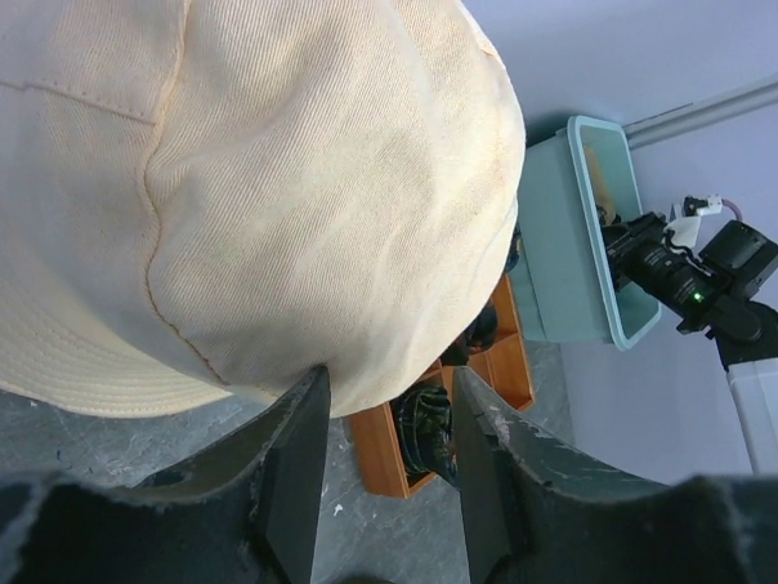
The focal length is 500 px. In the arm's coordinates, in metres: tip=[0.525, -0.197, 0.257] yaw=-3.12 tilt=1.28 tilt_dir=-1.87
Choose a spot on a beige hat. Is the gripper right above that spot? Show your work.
Beige hat: pixel (238, 194)
Spot straight below the gripper: (362, 377)
Offset right in the image ≈ -0.054 m
Offset up in the image ≈ 0.037 m
Image right, in the arm's axes = (cos(yaw), sin(yaw)) = (cos(-3.12), sin(-3.12)) = (-1.000, -0.022)
Image up, in the arm's axes = (-sin(yaw), cos(yaw)) = (0.022, -1.000)
Move = offset right × image right + offset up × image up = -0.054 × (-1.000, -0.022) + 0.037 × (0.022, -1.000) = (0.055, -0.036) m
Goal = tip + move = (0.525, -0.197) + (0.055, -0.036) = (0.580, -0.233) m
Distance to move = √(0.055² + (-0.036)²) = 0.066 m
Lined up (within 0.02 m)? 0.066 ≥ 0.02, so no
